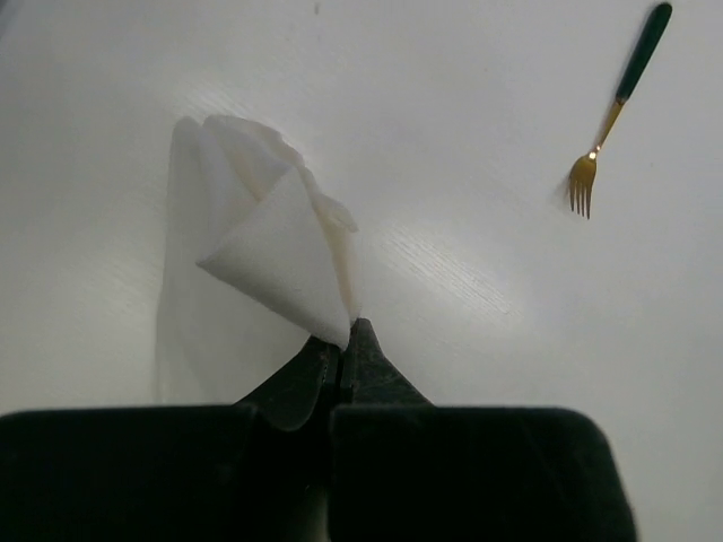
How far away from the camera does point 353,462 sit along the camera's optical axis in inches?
1.25

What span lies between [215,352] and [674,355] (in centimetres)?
44.3

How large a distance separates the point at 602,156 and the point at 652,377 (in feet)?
0.762

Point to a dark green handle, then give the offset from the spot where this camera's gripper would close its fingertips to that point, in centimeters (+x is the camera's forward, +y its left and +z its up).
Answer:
(642, 53), offset (21.4, -23.7, 20.2)

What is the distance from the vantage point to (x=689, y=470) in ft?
1.574

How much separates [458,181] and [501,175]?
0.038 meters

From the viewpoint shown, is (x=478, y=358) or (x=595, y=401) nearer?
(x=478, y=358)

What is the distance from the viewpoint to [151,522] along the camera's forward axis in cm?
2.9

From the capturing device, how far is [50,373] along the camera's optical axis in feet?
1.058

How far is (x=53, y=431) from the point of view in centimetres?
3.3

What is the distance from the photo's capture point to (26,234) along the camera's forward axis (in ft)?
0.987

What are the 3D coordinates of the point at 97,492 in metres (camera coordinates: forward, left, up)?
(0.030, 0.018, -0.015)

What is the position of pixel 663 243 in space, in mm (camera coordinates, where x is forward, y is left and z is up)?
(413, -282, 32)

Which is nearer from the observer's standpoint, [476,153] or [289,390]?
[289,390]

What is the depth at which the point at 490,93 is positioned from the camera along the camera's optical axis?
350 millimetres

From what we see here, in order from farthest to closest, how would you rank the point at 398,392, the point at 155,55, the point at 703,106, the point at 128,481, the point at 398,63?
the point at 703,106
the point at 398,63
the point at 155,55
the point at 398,392
the point at 128,481

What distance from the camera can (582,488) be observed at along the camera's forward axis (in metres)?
0.030

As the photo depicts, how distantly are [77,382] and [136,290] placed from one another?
0.273ft
